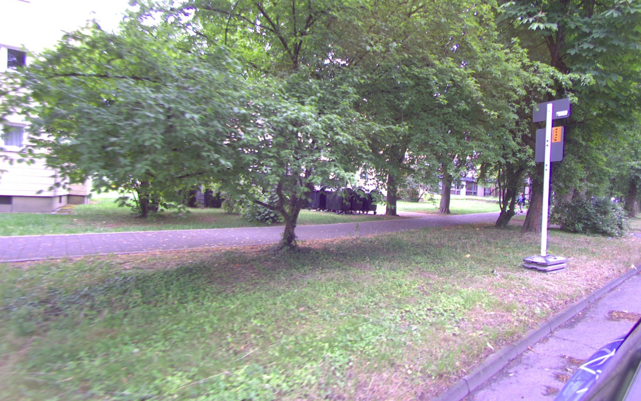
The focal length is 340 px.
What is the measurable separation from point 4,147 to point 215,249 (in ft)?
12.8

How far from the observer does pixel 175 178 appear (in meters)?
4.04

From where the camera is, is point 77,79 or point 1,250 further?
point 1,250

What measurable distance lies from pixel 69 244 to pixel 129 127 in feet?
17.2

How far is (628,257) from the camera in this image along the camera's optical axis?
7.93 m

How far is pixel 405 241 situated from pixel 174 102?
6.98 meters

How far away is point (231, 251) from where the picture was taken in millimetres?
6581

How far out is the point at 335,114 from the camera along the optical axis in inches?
163

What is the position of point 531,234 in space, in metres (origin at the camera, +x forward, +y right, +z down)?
(10.15, 6.16, 0.95)

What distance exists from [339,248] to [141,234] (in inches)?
187

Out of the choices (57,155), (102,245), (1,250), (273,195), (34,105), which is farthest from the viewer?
(273,195)

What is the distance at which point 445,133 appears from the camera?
580cm

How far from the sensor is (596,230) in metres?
13.0

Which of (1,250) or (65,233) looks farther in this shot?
(65,233)

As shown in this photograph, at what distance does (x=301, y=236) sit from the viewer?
9065mm

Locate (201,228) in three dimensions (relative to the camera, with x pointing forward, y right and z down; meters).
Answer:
(9.56, -3.32, 0.74)

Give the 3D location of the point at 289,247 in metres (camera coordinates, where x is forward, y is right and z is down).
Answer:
(7.11, -0.64, 0.93)

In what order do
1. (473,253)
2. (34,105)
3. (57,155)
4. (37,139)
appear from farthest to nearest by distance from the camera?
(473,253) → (34,105) → (57,155) → (37,139)

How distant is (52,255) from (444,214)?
780 inches

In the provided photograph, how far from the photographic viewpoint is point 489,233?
431 inches

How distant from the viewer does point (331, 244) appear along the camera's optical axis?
26.9 ft

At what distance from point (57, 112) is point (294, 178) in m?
2.57

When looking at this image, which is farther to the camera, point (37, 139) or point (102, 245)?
point (102, 245)
